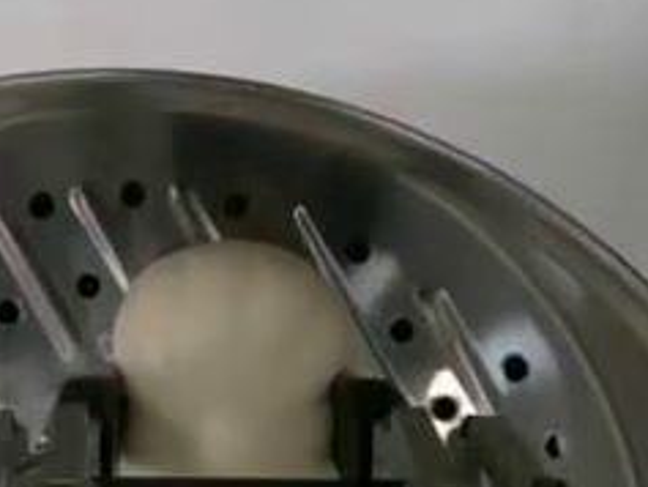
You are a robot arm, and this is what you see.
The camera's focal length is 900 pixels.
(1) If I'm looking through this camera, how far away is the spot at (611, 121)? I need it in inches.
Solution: 15.9 inches
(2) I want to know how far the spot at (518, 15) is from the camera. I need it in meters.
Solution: 0.393 meters
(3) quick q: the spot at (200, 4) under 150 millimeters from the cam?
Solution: no
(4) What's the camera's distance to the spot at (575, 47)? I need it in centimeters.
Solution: 39.9 centimeters
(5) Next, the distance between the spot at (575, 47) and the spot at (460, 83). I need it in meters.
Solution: 0.052 meters
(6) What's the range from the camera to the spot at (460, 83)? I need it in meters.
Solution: 0.392 meters
